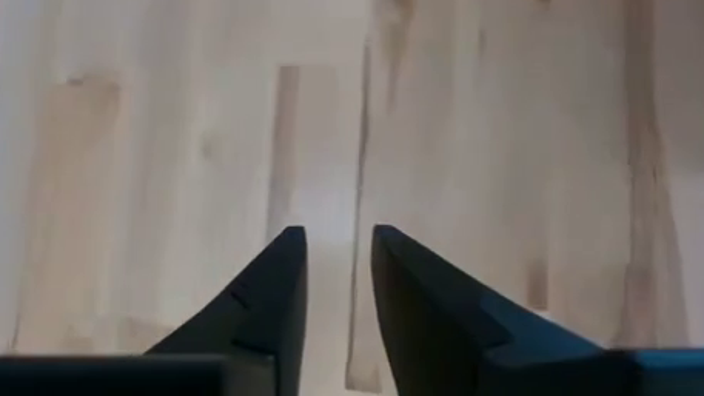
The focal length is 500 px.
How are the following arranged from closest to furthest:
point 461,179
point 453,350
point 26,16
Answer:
1. point 453,350
2. point 461,179
3. point 26,16

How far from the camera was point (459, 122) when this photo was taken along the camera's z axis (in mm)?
248

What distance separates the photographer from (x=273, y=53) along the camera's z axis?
0.258 metres

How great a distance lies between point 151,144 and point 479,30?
17.9 centimetres

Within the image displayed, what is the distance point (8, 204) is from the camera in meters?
0.261

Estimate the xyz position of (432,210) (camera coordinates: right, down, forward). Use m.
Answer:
(0.038, 0.006, 0.245)

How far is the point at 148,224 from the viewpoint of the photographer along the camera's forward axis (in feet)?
0.834

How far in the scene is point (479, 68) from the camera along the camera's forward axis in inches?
9.84

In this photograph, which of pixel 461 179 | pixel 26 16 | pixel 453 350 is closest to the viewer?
pixel 453 350

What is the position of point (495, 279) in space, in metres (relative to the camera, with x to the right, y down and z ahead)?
(0.065, 0.037, 0.241)

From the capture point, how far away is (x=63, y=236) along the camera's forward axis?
0.256m

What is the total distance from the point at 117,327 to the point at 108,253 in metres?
0.038

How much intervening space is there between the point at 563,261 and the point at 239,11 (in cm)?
20.4

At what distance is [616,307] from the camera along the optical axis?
23.6cm

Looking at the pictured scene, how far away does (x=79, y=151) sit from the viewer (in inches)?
10.28

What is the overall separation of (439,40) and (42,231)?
23.3cm

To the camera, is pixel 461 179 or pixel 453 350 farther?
pixel 461 179

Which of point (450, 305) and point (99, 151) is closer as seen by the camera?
point (450, 305)

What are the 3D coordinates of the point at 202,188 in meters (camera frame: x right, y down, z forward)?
(-0.078, -0.005, 0.254)

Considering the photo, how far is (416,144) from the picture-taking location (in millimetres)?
249

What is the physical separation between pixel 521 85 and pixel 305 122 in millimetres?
106

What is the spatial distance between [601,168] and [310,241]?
0.140m

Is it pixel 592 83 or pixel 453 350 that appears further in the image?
pixel 592 83
